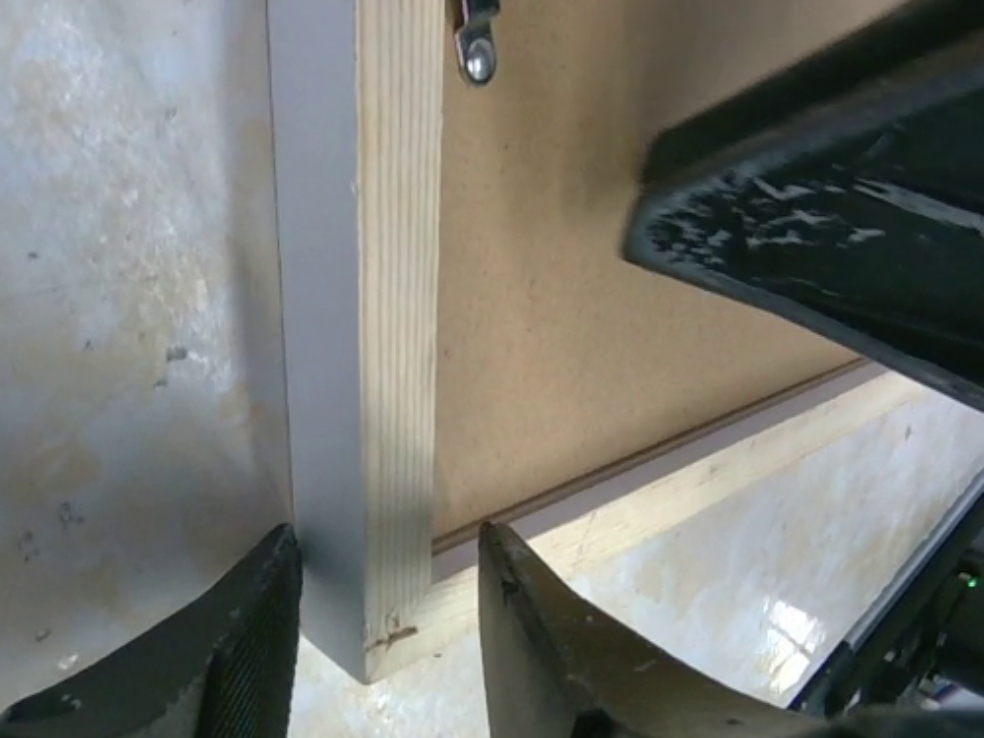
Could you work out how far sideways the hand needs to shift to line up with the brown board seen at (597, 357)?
right by 0.046 m
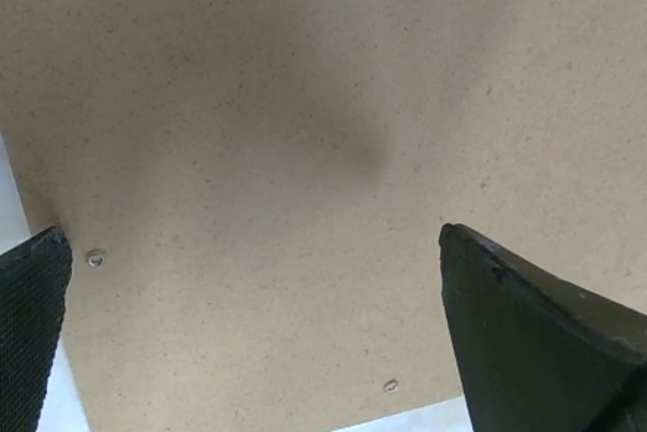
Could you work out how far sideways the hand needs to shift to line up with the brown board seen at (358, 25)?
right by 0.024 m
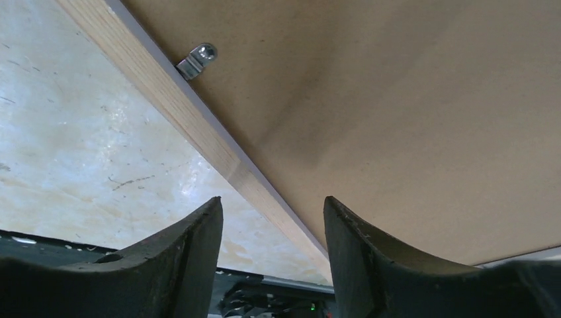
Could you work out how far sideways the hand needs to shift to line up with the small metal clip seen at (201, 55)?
left by 0.029 m
